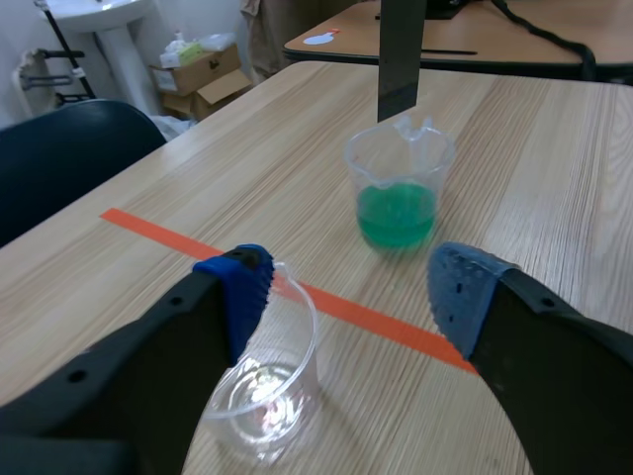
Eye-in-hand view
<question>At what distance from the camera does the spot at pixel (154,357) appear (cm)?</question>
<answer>It's about 8.0 centimetres away.</answer>
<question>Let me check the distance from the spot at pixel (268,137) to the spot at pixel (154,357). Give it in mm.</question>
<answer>Straight line: 518 millimetres.</answer>
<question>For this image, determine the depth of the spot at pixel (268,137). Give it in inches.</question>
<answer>Close to 22.2 inches.</answer>
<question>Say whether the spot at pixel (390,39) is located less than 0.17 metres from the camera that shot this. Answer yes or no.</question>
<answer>No</answer>
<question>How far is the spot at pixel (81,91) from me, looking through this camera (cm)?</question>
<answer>It's roughly 202.9 centimetres from the lens.</answer>
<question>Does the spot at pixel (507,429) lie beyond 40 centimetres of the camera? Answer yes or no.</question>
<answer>No</answer>
